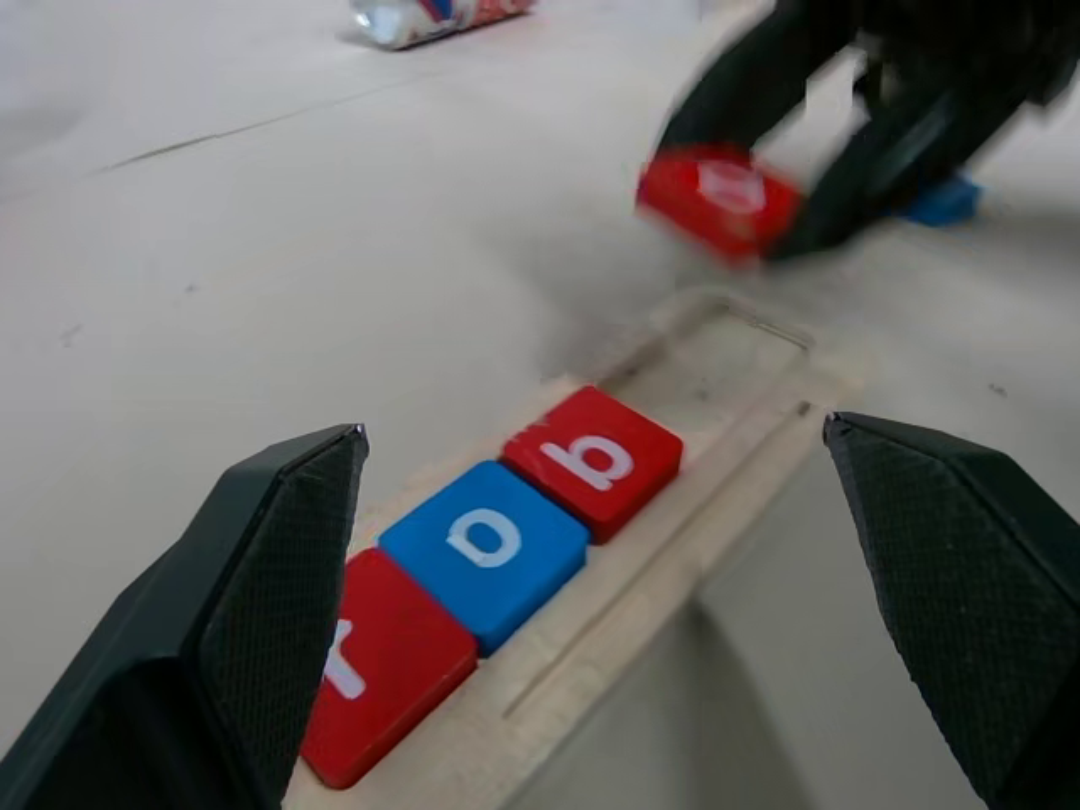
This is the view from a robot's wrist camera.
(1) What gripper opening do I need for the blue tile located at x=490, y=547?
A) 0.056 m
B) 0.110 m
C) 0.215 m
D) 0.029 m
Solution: D
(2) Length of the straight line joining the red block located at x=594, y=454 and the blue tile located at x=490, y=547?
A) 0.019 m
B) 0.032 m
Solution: B
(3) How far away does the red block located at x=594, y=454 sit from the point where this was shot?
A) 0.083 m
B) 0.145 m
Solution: B
